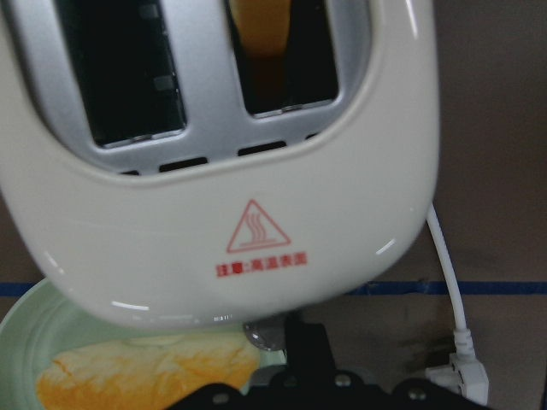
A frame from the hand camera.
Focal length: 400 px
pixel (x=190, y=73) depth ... 10.5cm.
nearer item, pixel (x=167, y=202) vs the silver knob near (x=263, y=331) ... Pixel (x=167, y=202).
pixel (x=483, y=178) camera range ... 27.4cm.
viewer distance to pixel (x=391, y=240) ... 11.5cm.
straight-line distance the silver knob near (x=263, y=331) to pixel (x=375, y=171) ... 7.6cm.
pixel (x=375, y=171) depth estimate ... 10.9cm.
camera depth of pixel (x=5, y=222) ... 26.2cm.
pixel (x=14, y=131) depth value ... 10.2cm.
